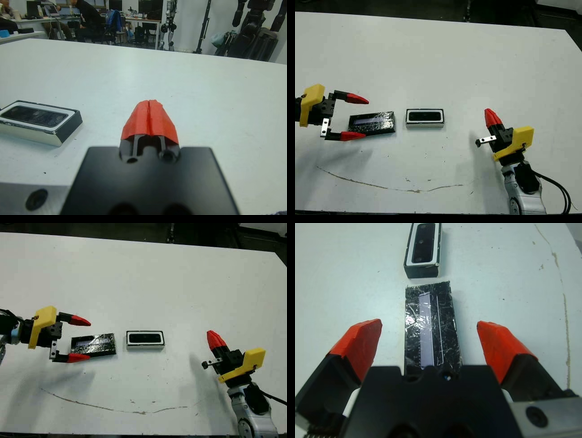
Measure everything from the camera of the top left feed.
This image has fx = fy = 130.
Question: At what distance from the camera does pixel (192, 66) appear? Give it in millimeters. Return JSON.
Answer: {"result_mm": 422}

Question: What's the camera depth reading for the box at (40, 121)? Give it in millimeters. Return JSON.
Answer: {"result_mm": 161}

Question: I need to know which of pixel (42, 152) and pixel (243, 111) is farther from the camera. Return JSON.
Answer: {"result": "pixel (243, 111)"}

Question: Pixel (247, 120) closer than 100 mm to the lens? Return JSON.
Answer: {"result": false}

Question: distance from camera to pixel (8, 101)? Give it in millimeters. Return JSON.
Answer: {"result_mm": 229}

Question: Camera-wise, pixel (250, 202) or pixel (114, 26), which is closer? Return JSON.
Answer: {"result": "pixel (250, 202)"}

